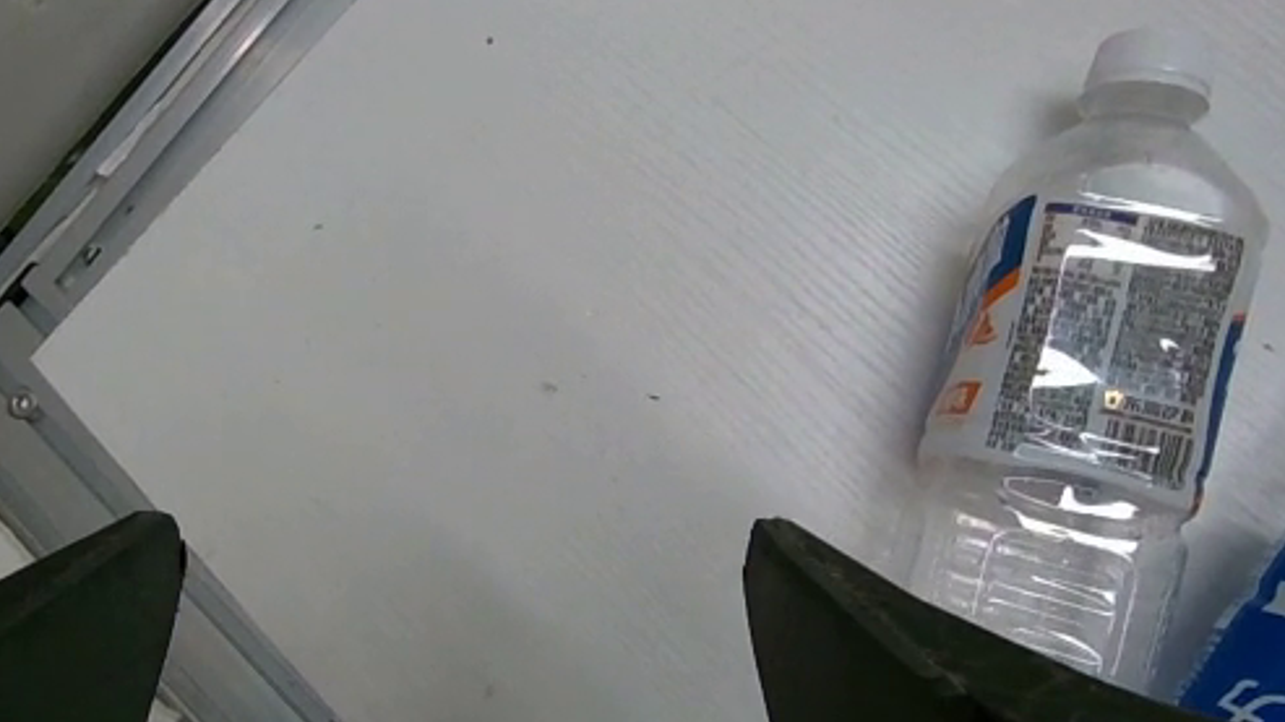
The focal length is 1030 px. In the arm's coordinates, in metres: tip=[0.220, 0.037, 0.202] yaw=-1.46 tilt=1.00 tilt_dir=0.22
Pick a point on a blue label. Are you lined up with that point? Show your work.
Blue label: at (1281, 639)
Going straight down, the gripper lands at: (580, 536)
Error right in the picture ~ 0.181 m
Error up in the picture ~ -0.025 m
Picture right, in the arm's axes = (cos(yaw), sin(yaw)) = (cos(-1.46), sin(-1.46)) = (0.111, -0.994)
Picture up, in the arm's axes = (-sin(yaw), cos(yaw)) = (0.994, 0.111)
Move = error right * picture right + error up * picture up = 0.181 * (0.111, -0.994) + (-0.025) * (0.994, 0.111) = (-0.005, -0.183) m
Goal = tip + move = (0.220, 0.037) + (-0.005, -0.183) = (0.215, -0.146) m
Length of the move = sqrt((-0.005)**2 + (-0.183)**2) = 0.183 m
Lined up (within 0.02 m)? 0.183 >= 0.02, so no
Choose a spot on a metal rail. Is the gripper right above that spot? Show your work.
Metal rail: at (147, 152)
Going straight down, the gripper lands at: (580, 536)
Error right in the picture ~ -0.175 m
Error up in the picture ~ 0.152 m
Picture right, in the arm's axes = (cos(yaw), sin(yaw)) = (cos(-1.46), sin(-1.46)) = (0.111, -0.994)
Picture up, in the arm's axes = (-sin(yaw), cos(yaw)) = (0.994, 0.111)
Move = error right * picture right + error up * picture up = -0.175 * (0.111, -0.994) + 0.152 * (0.994, 0.111) = (0.132, 0.191) m
Goal = tip + move = (0.220, 0.037) + (0.132, 0.191) = (0.352, 0.228) m
Length of the move = sqrt(0.132**2 + 0.191**2) = 0.232 m
Lined up (within 0.02 m)? 0.232 >= 0.02, so no
